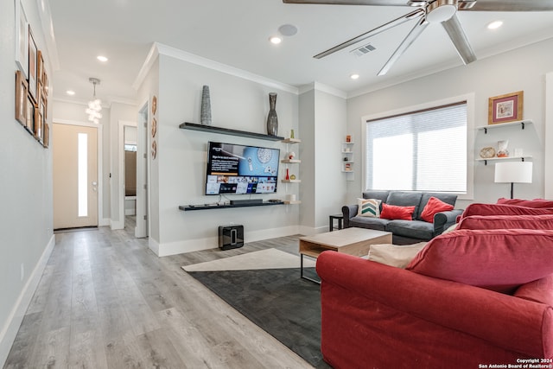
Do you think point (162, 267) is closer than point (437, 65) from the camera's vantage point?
Yes

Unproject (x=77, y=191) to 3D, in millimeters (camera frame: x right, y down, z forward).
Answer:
(-4511, 157, 6066)

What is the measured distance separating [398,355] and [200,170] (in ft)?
11.9

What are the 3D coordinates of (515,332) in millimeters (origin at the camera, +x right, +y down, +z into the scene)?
(758, 469, 850)

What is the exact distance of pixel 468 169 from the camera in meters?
4.12

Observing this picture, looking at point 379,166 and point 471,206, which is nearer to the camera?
point 471,206

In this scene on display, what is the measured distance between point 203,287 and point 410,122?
4.47 meters

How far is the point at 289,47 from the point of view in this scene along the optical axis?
3.82m

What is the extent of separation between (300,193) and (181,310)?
363 centimetres

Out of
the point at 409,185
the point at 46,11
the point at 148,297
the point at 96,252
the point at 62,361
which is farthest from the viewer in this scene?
the point at 409,185

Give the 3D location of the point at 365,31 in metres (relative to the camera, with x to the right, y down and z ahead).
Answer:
(1.13, -1.95, 3.42)

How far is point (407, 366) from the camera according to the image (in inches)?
45.2

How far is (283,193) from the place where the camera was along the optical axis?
533 cm

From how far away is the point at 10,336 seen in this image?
5.67 ft

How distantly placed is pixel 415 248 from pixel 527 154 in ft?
11.6

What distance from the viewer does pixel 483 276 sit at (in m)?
1.03

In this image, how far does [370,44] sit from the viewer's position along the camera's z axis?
3674mm

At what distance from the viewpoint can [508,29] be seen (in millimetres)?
3393

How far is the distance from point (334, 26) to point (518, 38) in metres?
2.55

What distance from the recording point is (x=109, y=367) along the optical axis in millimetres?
1562

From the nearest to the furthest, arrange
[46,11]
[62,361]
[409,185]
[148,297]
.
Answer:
[62,361] → [148,297] → [46,11] → [409,185]

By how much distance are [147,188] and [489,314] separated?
5112mm

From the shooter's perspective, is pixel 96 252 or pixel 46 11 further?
pixel 96 252
